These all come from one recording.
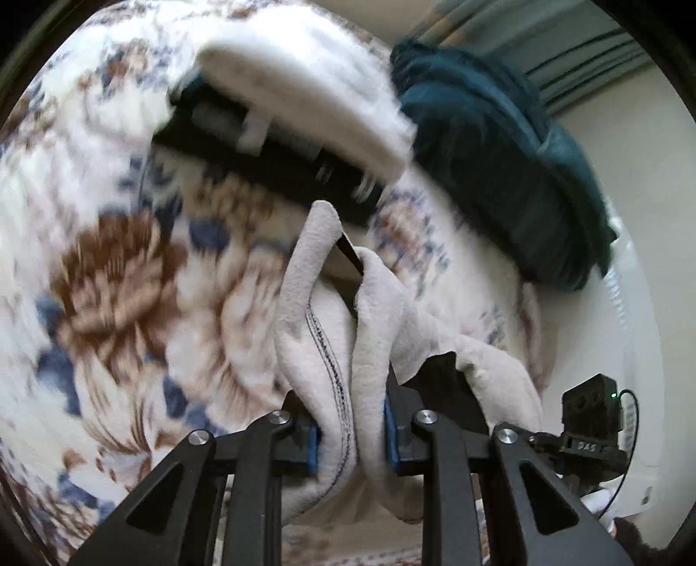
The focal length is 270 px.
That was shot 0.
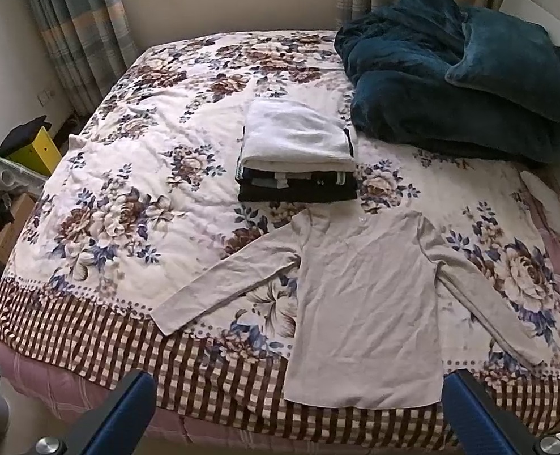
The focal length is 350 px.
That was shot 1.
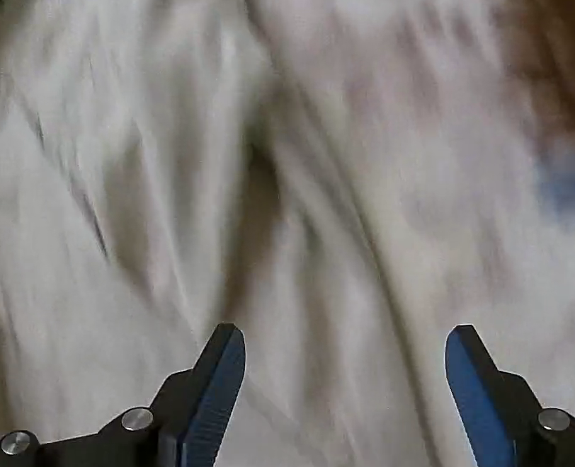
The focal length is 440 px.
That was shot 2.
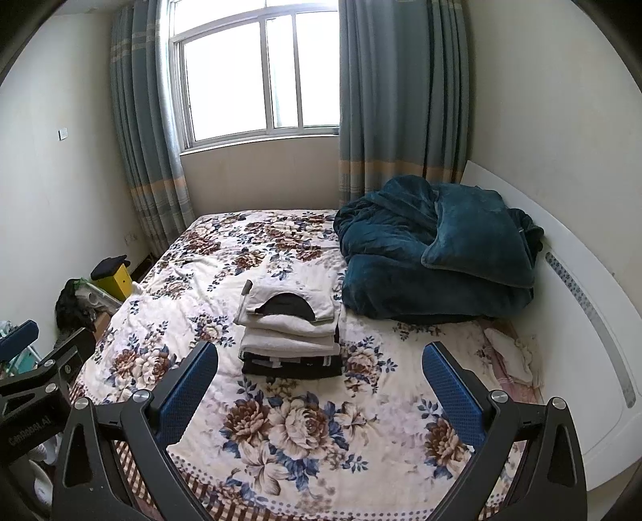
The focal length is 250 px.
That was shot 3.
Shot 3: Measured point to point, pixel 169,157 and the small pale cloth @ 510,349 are two hundred fifty-nine centimetres apart.
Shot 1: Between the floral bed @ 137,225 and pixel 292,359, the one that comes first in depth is pixel 292,359.
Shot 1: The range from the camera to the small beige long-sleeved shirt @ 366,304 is sixty-seven centimetres.
